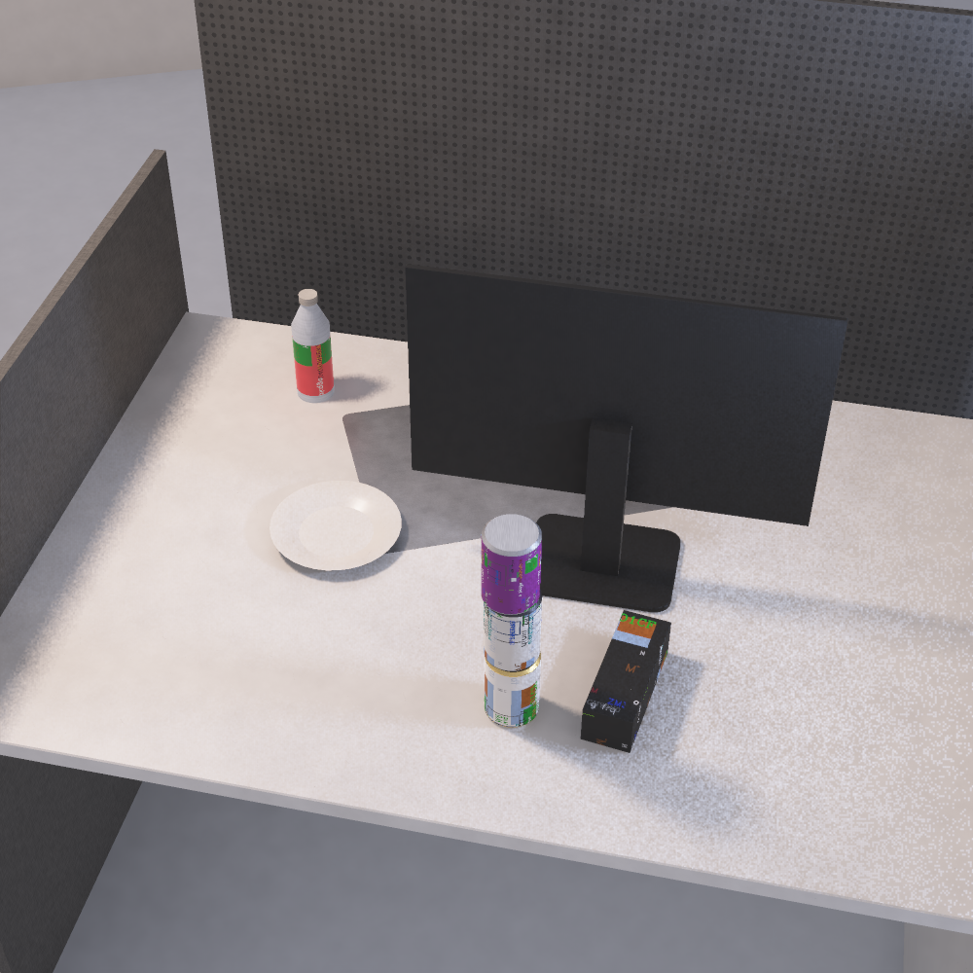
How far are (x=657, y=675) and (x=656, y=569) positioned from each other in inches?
8.31

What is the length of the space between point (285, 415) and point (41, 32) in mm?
2764

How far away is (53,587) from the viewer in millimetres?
2348

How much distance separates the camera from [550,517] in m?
2.451

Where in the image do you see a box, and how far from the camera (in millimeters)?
(626,681), 2137 millimeters

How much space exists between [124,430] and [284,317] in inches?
24.20

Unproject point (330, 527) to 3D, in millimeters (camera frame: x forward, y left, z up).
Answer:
(2439, 236, -63)

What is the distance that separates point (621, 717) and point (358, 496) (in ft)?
1.996

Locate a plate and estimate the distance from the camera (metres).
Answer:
(335,525), 2.442 metres

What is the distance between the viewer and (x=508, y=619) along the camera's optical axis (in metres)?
2.016

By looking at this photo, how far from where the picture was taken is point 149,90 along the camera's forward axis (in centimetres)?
496.4

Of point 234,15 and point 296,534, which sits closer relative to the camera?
point 296,534

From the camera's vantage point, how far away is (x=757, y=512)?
2.256m

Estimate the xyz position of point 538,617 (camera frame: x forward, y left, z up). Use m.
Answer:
(2.041, -0.066, -0.166)

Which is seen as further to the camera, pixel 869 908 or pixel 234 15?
pixel 234 15

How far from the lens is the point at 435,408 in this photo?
2251 millimetres

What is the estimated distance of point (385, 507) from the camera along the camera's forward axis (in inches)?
96.74

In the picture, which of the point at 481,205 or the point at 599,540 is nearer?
the point at 599,540

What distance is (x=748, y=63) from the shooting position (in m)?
2.593
